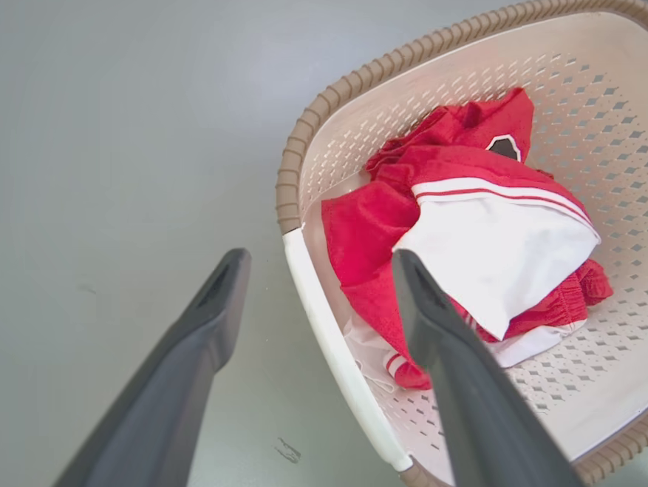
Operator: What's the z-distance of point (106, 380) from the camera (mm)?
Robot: Approx. 255 millimetres.
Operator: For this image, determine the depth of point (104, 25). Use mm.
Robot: Approx. 278 millimetres.
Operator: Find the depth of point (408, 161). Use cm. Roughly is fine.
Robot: Approx. 26 centimetres.
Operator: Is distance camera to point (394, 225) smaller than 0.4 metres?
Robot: Yes.
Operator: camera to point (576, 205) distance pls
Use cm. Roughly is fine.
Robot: Approx. 26 centimetres.
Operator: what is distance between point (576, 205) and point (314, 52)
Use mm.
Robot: Approx. 244 millimetres.
